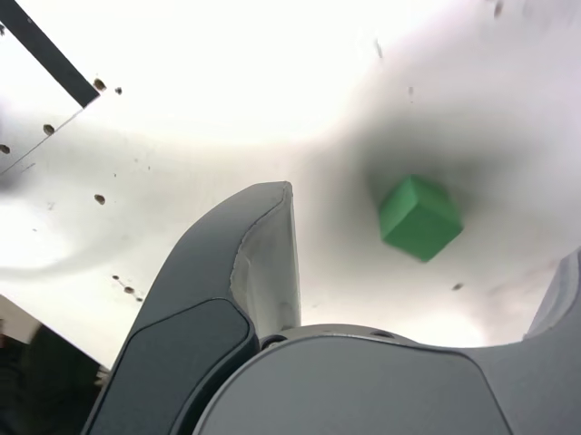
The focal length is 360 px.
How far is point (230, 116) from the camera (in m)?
0.25
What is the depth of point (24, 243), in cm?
35.7
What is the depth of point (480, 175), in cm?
25.7
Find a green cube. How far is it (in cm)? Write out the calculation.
Location: (420, 221)
Edge pixels: (391, 192), (445, 246)
Size in pixels = sqrt((445 - 391)**2 + (246 - 192)**2) = 76 px
Actual size ~ 5.5 cm
Depth = focal length * actual size / size in pixels = 360 * 5.5 / 76 = 26.1 cm
